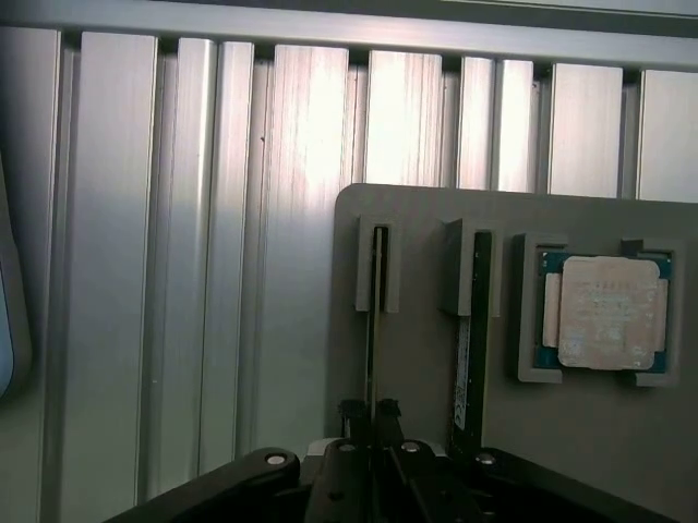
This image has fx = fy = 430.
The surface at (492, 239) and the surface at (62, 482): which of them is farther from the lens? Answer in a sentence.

The surface at (62, 482), it's more distant.

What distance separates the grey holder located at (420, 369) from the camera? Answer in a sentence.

I'd estimate 17.1 centimeters.

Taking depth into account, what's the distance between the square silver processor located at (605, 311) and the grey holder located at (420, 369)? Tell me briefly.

Around 7.3 centimeters.

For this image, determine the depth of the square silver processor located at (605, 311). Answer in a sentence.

It's roughly 16.1 centimeters from the lens.

